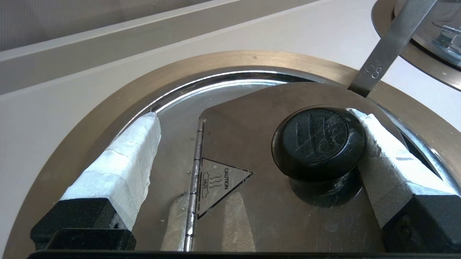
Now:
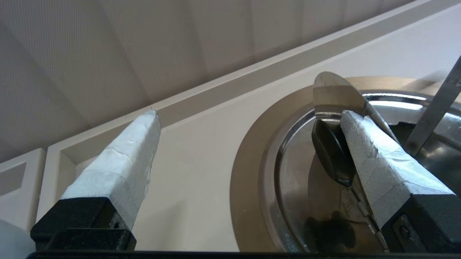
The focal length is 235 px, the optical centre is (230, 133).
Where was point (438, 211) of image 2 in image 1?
on the gripper
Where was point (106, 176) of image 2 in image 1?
on the gripper
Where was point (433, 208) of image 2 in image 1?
on the gripper
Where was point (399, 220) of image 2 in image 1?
on the gripper
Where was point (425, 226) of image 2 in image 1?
on the gripper
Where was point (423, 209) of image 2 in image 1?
on the gripper
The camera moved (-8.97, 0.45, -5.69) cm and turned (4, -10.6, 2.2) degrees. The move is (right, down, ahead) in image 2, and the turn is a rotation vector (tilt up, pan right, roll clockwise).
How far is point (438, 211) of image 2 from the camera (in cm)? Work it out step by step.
Same point in image 1: it moves with the camera, so can't triangulate
Depth ≈ 6.8 cm
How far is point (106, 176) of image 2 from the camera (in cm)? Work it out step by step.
Same point in image 1: it moves with the camera, so can't triangulate
Depth ≈ 8.1 cm
